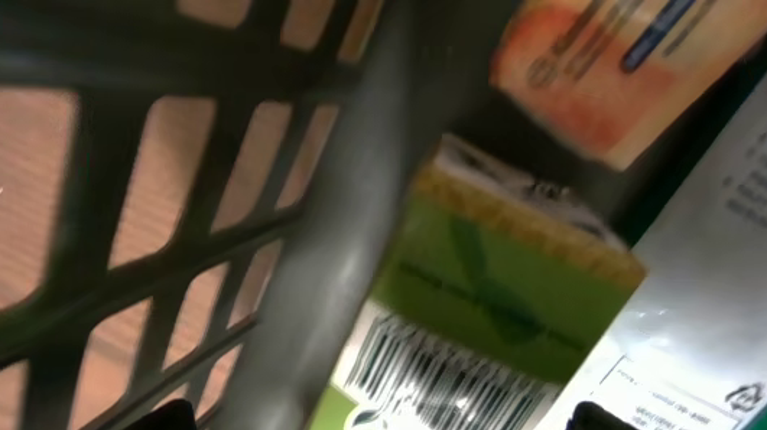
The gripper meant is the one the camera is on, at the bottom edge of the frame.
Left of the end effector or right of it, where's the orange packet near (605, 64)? right
